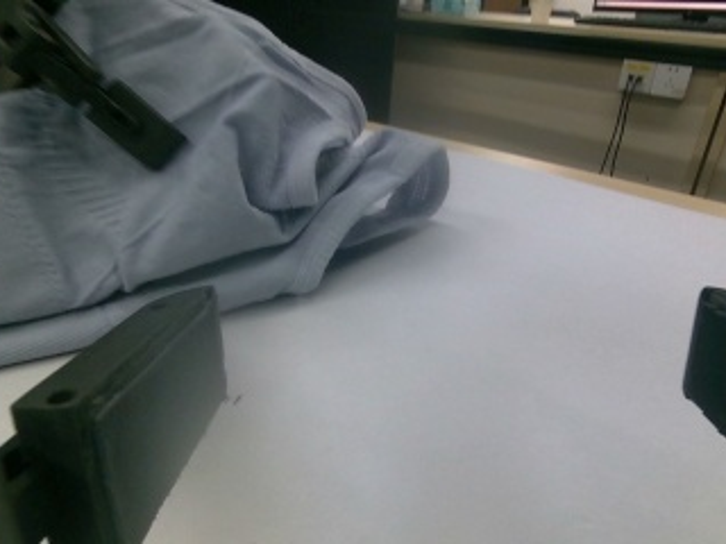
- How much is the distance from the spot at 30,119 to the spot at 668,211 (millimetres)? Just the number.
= 420
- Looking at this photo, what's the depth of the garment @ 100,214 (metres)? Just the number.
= 0.246
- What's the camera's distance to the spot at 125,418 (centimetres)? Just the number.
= 6.4
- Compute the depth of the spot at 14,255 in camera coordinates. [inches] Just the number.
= 9.0
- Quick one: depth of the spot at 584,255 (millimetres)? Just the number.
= 314
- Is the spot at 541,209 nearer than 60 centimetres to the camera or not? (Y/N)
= Y
